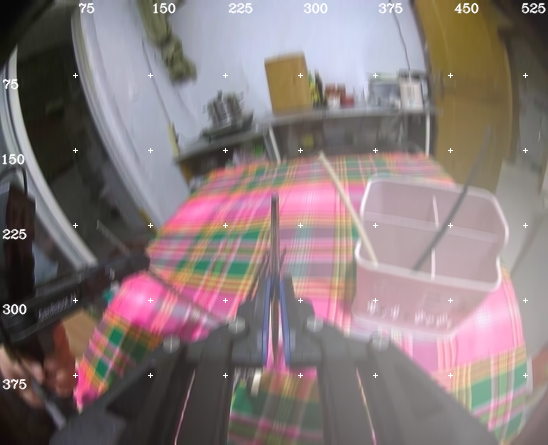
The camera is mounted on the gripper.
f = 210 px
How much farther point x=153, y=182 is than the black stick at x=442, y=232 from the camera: 1092 mm.
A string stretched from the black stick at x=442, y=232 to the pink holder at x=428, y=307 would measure 72 mm.
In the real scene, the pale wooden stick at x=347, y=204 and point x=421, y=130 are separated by 1480 mm, point to point.
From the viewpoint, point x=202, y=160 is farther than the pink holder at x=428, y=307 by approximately 1357 mm.
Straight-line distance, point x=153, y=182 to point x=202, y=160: 435 mm.
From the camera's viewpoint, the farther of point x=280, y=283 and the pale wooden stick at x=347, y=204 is the pale wooden stick at x=347, y=204.
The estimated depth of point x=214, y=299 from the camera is 306 mm.
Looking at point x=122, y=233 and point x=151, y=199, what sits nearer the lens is point x=151, y=199.
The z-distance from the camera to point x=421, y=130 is 1064 mm.
